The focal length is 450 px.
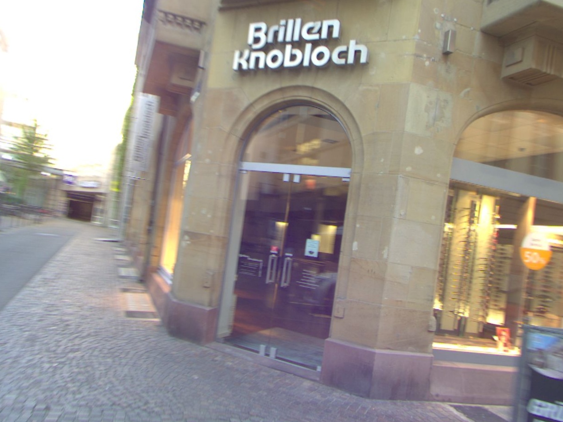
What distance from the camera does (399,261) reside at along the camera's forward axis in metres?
4.87

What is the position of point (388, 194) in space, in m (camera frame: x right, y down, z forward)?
(1.11, -0.16, 4.91)

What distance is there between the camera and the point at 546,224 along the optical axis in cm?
790

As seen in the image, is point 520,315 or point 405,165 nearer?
point 405,165

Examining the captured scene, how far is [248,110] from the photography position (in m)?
5.70

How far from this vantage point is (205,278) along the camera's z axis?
18.6 feet

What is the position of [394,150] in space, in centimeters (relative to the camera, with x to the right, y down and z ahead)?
(116, -61, 493)

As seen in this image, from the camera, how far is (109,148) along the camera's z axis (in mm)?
43544

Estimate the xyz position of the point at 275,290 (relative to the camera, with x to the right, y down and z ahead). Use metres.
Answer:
(-0.17, 2.05, 12.24)

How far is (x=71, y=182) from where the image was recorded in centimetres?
4926

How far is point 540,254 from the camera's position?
5877 millimetres

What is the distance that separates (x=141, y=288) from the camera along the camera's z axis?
8956mm

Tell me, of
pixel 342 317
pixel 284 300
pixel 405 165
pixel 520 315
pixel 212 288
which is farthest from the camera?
pixel 284 300

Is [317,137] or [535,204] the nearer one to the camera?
[535,204]

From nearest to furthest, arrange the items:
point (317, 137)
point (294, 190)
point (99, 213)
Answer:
point (317, 137)
point (294, 190)
point (99, 213)

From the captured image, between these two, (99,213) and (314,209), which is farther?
(99,213)

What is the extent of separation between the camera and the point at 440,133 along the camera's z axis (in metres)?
5.05

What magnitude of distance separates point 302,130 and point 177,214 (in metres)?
3.71

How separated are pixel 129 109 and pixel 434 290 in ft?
108

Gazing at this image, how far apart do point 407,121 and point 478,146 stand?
3796mm

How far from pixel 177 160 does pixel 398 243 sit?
587 cm

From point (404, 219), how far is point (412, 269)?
0.52 m

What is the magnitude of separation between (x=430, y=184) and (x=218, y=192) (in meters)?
2.48
